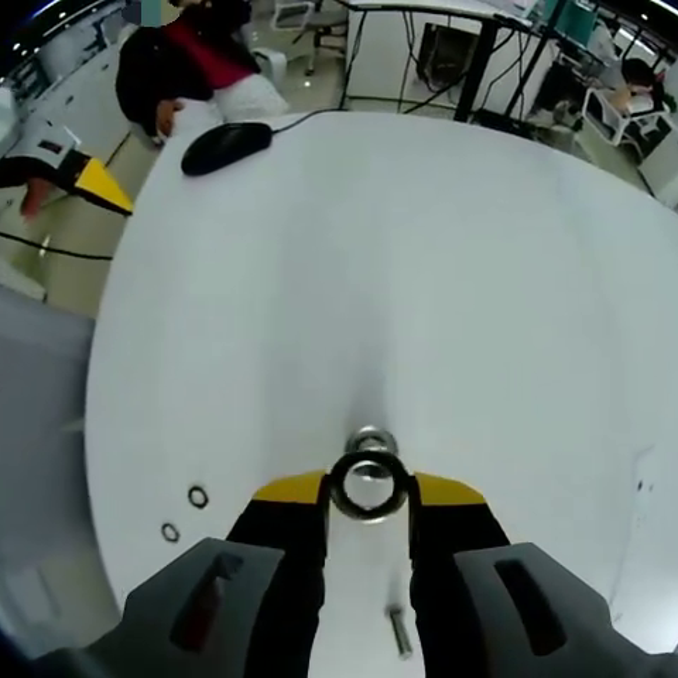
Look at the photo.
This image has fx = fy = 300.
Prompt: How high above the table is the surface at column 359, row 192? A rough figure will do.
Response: 0 cm

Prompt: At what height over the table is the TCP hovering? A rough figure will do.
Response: 8 cm

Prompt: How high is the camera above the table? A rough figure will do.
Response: 22 cm

